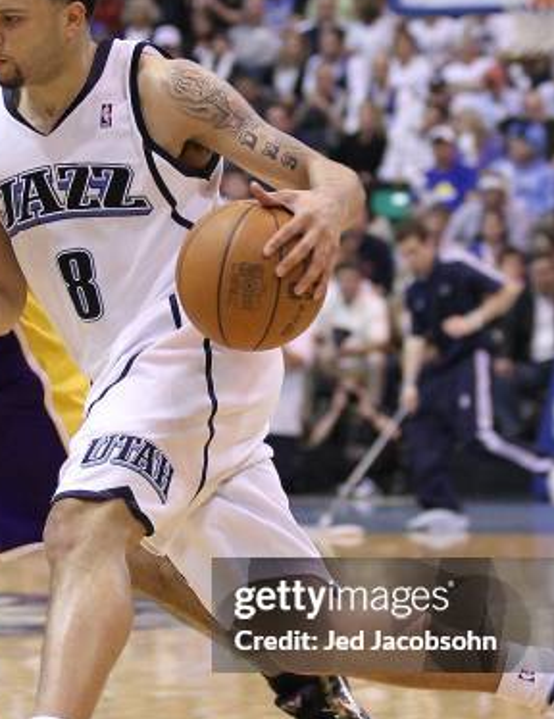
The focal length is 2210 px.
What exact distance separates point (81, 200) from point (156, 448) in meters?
0.57

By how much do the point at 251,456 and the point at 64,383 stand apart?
3.09 feet

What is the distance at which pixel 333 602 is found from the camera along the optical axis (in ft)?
15.3

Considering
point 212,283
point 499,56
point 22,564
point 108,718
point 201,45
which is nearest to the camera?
point 212,283

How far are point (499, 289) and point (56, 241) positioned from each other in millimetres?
7954

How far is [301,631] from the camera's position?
15.6 feet

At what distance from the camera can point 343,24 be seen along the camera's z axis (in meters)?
17.3

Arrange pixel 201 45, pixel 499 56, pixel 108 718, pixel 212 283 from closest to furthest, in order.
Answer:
pixel 212 283, pixel 108 718, pixel 499 56, pixel 201 45

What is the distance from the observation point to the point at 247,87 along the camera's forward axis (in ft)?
54.7

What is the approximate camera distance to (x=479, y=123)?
614 inches

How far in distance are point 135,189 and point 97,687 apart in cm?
106

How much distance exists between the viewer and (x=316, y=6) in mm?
17369

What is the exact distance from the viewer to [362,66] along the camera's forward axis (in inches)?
660

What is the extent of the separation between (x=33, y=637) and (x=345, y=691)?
2.90 meters

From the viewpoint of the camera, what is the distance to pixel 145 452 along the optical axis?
434cm

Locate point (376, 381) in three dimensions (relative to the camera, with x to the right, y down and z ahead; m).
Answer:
(0.63, 0.14, 14.18)

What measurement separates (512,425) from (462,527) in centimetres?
201

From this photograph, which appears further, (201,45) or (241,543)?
(201,45)

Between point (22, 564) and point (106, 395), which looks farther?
point (22, 564)

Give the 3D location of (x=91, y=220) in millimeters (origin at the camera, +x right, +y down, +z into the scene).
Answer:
(-383, -288, 4570)

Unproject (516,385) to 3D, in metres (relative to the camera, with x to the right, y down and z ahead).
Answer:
(1.52, 0.17, 14.07)

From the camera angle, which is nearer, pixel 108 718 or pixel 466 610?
pixel 466 610

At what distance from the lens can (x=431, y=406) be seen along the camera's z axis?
1254 centimetres
